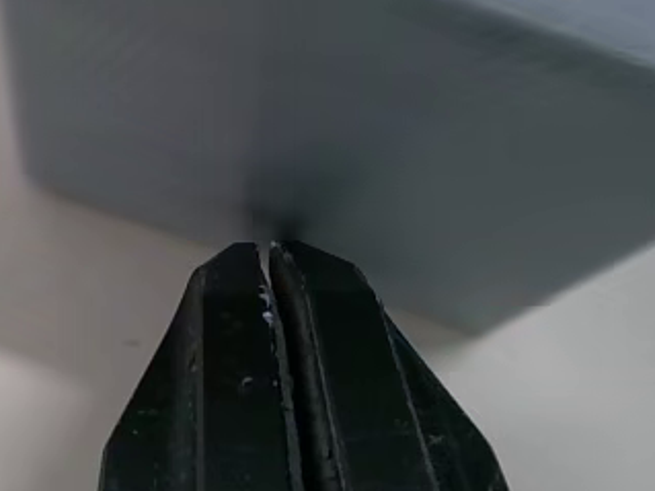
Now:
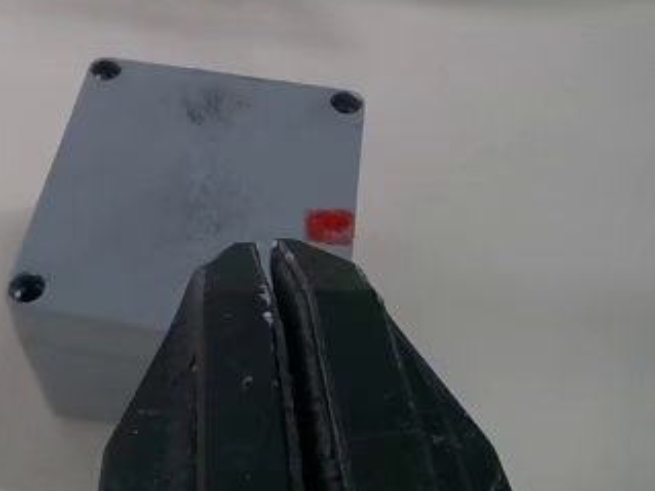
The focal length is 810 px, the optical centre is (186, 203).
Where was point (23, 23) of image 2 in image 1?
out of view
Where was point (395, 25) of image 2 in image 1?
out of view
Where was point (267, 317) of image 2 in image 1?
on the gripper
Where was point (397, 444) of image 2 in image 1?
on the gripper
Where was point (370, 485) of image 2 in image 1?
on the gripper
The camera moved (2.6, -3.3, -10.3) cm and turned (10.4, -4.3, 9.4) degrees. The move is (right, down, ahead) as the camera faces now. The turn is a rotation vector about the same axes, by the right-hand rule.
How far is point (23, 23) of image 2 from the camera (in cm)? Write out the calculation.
Match in image 1: out of view, so can't triangulate
Depth by eye ≈ 30.6 cm
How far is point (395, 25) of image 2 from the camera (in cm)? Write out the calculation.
Match in image 1: out of view, so can't triangulate
Depth by eye ≈ 30.7 cm
